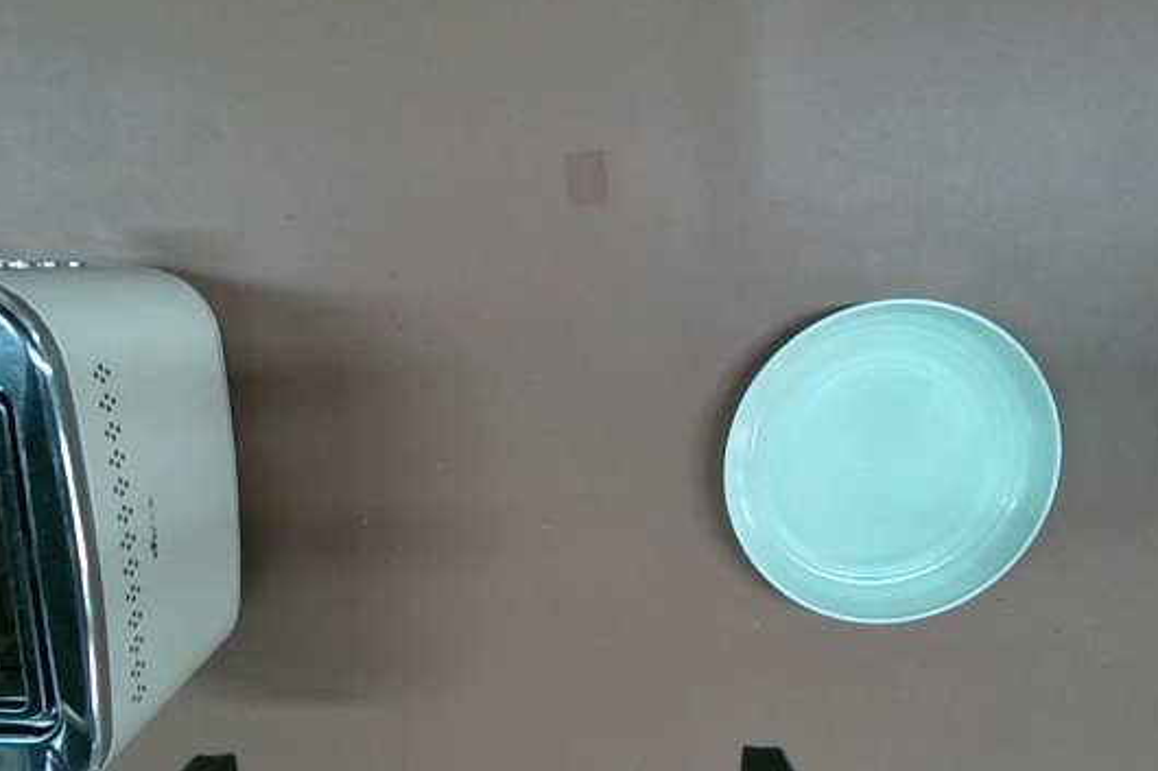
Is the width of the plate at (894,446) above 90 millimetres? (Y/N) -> Y
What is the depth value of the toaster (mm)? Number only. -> 358
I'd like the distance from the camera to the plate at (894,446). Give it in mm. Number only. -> 512
